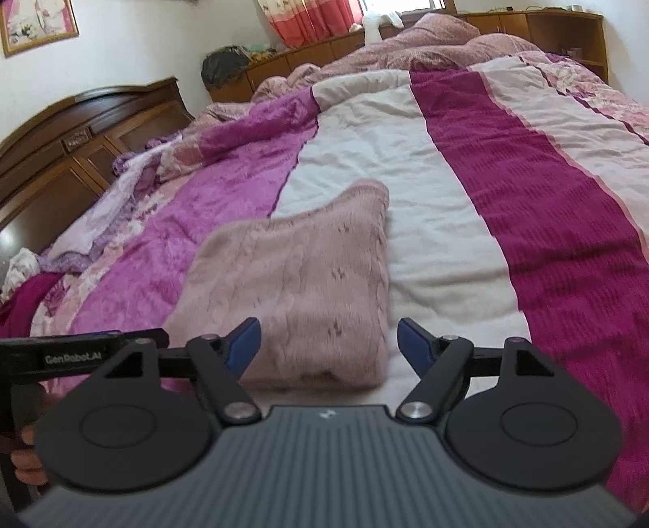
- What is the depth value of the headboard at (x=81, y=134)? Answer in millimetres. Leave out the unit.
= 1079
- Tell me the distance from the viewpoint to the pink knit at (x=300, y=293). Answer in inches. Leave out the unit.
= 8.6
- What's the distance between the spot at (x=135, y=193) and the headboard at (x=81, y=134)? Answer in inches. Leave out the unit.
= 30.4
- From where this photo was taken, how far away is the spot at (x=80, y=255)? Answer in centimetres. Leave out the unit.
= 60.2
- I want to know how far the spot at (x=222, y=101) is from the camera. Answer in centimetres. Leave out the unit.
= 232.9
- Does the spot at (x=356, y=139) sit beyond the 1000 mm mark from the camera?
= No.
